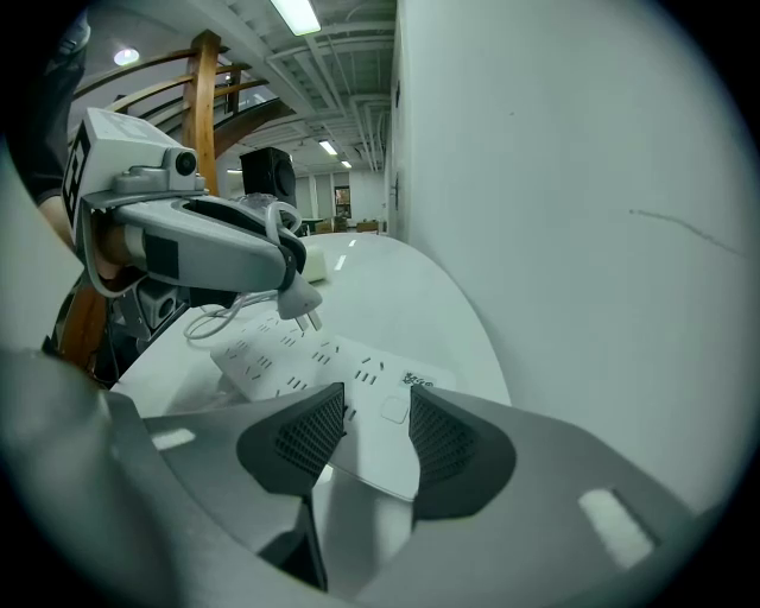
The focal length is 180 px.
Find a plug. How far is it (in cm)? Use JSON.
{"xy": [297, 297], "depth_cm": 9.8}
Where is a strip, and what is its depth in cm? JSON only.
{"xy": [297, 355], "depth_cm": 14.5}
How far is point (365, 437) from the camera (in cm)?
9.0
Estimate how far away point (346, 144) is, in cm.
312.8
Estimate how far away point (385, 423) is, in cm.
9.8
